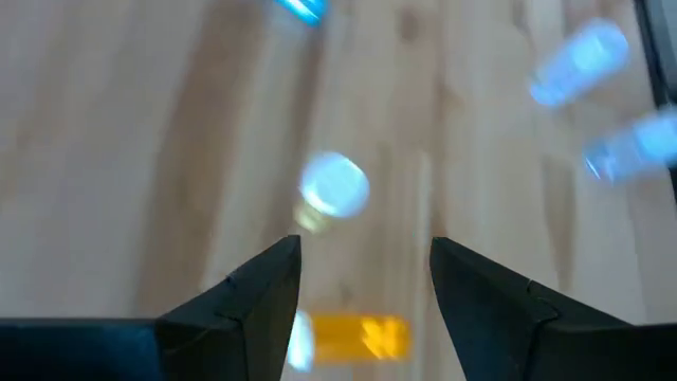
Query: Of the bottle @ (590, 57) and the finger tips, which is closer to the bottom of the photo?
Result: the finger tips
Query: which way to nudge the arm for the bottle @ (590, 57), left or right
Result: right
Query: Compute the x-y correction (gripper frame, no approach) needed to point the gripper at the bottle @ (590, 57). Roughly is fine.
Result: right: 17 centimetres and up: 6 centimetres
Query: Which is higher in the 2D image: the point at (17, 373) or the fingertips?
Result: the fingertips
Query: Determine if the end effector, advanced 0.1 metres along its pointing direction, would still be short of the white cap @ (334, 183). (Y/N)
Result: N
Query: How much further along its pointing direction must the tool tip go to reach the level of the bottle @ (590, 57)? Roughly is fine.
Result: approximately 16 centimetres
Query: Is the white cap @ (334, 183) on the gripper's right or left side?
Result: left
